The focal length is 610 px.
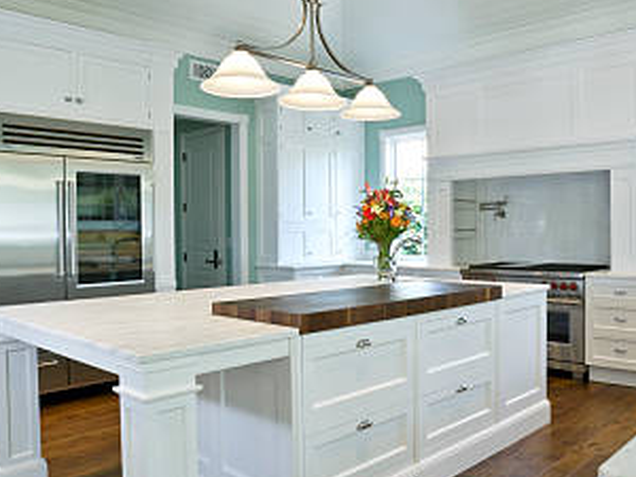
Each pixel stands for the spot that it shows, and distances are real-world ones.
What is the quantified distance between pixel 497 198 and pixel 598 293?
5.15 feet

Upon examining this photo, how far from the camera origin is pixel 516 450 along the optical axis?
10.5ft

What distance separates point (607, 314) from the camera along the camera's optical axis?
4.33 metres

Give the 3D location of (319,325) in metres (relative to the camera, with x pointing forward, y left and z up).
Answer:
(2.31, -0.02, -0.32)

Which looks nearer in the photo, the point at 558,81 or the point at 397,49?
the point at 558,81

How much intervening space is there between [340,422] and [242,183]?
427 centimetres

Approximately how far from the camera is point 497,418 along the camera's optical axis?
3.21 m

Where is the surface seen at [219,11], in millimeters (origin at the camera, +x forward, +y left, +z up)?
(5559, 834, 2007)

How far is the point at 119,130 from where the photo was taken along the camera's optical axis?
491cm

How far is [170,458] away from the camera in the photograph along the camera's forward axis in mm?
1942

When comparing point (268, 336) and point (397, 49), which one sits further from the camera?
point (397, 49)

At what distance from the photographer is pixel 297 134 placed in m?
6.32

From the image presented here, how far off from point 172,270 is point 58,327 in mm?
2753

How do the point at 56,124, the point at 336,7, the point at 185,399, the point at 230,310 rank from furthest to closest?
the point at 336,7, the point at 56,124, the point at 230,310, the point at 185,399

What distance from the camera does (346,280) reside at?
3718mm

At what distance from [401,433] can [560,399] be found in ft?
6.26

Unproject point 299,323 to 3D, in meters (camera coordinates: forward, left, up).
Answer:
(2.27, 0.05, -0.31)

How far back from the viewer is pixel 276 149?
20.3 feet

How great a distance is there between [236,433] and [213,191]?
4531 millimetres

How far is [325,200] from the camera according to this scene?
6546 millimetres

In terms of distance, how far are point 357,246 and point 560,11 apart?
327 cm

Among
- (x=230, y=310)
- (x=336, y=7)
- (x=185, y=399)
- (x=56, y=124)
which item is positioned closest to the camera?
(x=185, y=399)

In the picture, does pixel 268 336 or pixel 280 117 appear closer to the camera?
pixel 268 336
